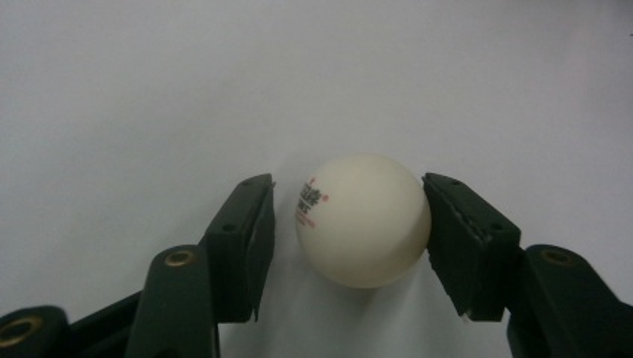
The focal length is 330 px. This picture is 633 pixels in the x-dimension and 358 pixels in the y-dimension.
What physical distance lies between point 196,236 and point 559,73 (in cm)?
20.6

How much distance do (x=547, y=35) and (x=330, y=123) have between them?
157 millimetres

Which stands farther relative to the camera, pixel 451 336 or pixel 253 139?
pixel 253 139

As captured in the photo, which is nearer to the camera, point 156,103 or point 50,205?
point 50,205

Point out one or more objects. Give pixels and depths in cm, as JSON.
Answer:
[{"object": "white ball", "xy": [363, 221], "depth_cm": 7.1}]

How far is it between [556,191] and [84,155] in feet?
0.641

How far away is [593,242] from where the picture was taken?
13.3 centimetres

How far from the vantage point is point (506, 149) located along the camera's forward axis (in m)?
0.150

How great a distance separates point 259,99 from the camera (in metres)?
0.144

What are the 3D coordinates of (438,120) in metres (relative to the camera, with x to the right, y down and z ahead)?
(0.057, -0.028, 0.153)

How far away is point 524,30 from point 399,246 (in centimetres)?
19.2

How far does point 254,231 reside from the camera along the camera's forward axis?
0.076 meters

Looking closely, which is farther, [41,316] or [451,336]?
[451,336]

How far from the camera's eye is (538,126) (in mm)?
160

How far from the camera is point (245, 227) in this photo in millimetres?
72

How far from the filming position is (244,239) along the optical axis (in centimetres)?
7.0

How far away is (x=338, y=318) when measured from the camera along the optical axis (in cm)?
10.6

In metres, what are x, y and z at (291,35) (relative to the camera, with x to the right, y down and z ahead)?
(-0.013, -0.074, 0.166)
